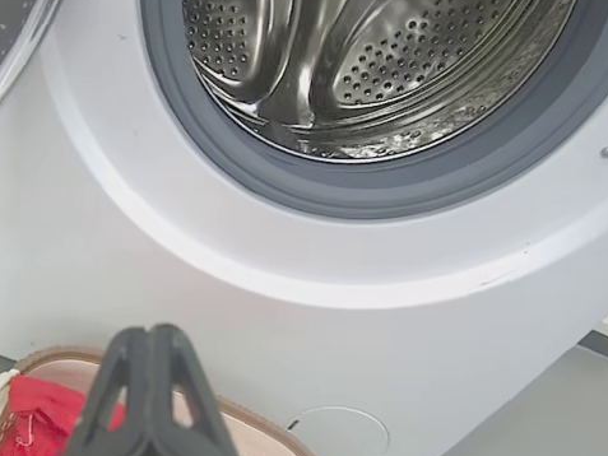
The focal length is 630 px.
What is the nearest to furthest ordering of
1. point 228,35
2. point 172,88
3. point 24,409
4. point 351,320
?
point 24,409, point 172,88, point 351,320, point 228,35

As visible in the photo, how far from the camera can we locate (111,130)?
0.49 m

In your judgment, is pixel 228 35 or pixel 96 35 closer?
pixel 96 35

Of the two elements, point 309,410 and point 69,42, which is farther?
point 309,410

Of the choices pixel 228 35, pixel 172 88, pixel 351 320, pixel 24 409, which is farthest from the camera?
pixel 228 35

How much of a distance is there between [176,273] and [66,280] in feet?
0.34

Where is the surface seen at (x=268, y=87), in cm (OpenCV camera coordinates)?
(-5.2, -18.7, 87.2)

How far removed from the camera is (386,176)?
0.54 meters

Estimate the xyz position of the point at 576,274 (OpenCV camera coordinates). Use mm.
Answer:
(217, 40, 555)

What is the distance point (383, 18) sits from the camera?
2.756 feet

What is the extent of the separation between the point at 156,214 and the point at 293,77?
1.346ft

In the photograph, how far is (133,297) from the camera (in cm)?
55.6

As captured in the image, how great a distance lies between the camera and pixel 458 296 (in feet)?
1.85

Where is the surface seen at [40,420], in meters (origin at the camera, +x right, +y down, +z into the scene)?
(-0.199, 0.146, 0.436)

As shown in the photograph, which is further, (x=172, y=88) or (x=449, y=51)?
(x=449, y=51)

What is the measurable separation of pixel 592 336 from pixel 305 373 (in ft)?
3.10

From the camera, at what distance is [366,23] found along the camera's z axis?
2.762 ft

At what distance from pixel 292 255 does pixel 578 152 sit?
0.754ft

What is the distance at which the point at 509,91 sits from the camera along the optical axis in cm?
52.4

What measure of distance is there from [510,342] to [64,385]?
0.40 meters

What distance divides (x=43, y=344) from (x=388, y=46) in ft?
1.86

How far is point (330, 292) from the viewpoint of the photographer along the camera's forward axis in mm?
570

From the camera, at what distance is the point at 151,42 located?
1.517ft
